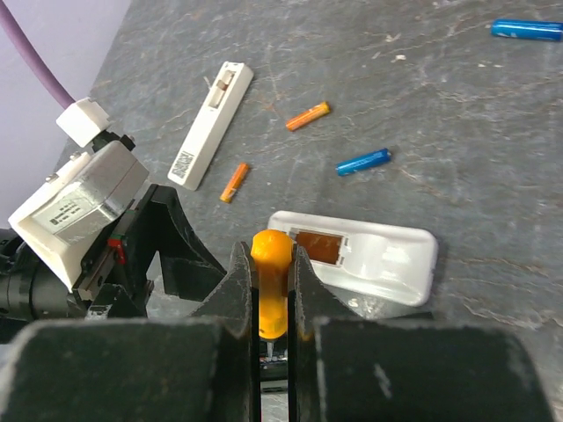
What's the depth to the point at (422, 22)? 28.1 centimeters
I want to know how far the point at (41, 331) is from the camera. 3.4 centimeters
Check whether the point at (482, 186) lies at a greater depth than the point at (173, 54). No
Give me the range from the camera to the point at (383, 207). 25.3 centimeters
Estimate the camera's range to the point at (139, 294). 23.1 centimeters
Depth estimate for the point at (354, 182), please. 27.3 centimeters
